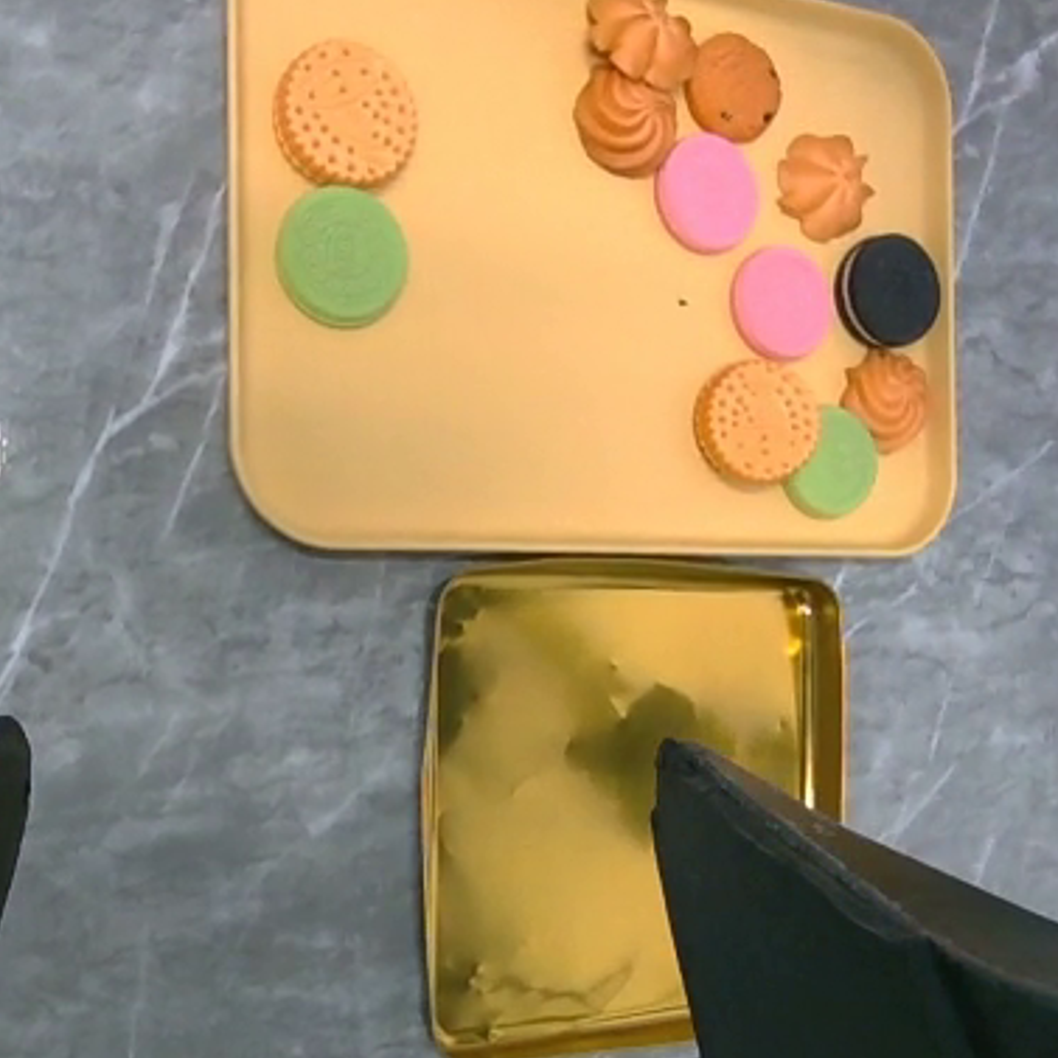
Because of the green cookie at (343, 259), which side of the frame is the safe lane, left or right?
right

If this photo were turned upside down, would the tan cookie at (349, 113) show up to the left or right of the cookies?
right

Which piece, left or right, would the cookies land in if the picture were sliced top to bottom at a point between the green cookie at (343, 259) and the cookies?
right

